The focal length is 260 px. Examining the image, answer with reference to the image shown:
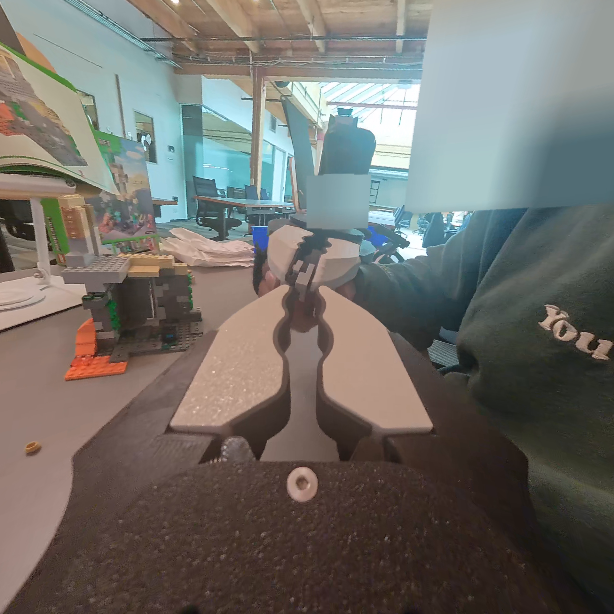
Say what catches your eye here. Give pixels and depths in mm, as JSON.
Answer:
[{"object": "lego box", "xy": [129, 192], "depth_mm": 592}, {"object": "open instruction booklet", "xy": [40, 126], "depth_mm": 353}, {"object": "dark green sweatshirt", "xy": [531, 332], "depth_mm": 197}, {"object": "partly built lego model", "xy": [133, 299], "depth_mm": 349}]

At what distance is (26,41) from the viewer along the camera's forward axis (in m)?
0.387

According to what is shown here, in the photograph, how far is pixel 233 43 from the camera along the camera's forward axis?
175.48 inches

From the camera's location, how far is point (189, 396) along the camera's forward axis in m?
0.070

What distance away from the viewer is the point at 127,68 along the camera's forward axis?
4.280 meters

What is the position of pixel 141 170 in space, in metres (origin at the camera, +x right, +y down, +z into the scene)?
(-0.395, -0.325, 0.615)

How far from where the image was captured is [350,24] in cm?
386.5

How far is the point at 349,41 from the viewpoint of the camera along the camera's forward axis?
410.7 cm

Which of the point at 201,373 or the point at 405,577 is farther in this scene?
the point at 201,373

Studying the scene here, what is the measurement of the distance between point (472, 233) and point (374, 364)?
35.3 centimetres

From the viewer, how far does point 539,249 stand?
220mm

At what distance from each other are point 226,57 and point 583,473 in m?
6.653

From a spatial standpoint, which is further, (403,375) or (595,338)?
(595,338)

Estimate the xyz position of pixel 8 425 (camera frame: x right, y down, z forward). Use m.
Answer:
(-0.235, 0.094, 0.203)

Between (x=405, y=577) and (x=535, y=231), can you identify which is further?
(x=535, y=231)

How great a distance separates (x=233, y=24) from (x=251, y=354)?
573.9cm

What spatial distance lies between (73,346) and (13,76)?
1.233 ft

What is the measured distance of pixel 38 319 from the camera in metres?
0.347
